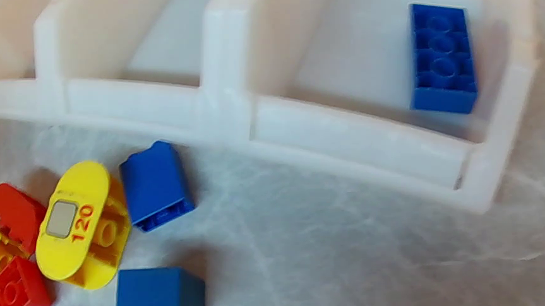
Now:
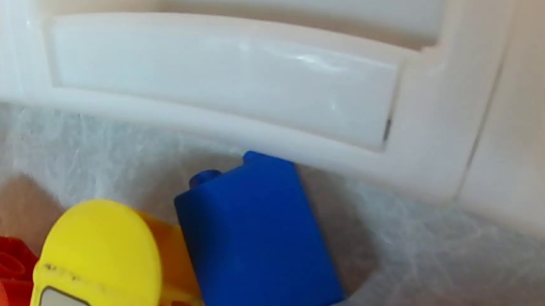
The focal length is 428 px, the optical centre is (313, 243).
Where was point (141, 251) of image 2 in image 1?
[101, 178]
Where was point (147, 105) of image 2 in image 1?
[109, 121]
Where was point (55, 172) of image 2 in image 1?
[61, 164]
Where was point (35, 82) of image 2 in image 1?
[57, 111]
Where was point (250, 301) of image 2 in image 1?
[146, 204]
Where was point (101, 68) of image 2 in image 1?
[90, 104]
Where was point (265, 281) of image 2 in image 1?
[153, 195]
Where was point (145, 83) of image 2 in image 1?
[108, 111]
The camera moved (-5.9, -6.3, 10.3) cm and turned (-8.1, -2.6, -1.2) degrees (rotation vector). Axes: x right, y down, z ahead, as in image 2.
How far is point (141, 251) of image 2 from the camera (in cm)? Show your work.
Match in image 1: (101, 178)
Lens distortion: too large to triangulate
Depth ≈ 8.4 cm
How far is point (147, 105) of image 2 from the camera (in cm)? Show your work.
Match in image 1: (109, 121)
Lens distortion: too large to triangulate
Depth ≈ 8.8 cm
